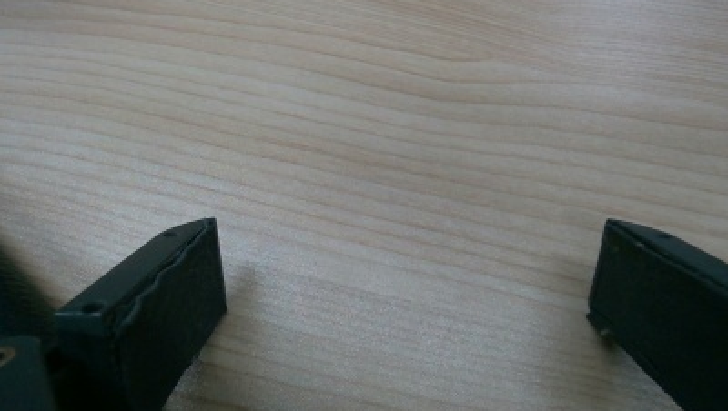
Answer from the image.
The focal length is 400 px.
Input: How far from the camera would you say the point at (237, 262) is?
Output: 10.2 centimeters
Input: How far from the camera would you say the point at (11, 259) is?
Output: 10.4 centimeters
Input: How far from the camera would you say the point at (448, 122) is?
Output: 12.1 centimeters
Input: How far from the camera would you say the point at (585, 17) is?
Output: 14.3 centimeters
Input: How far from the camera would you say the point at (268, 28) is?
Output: 14.4 centimeters
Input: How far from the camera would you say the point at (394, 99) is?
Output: 12.6 centimeters
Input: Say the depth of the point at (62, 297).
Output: 9.2 centimeters
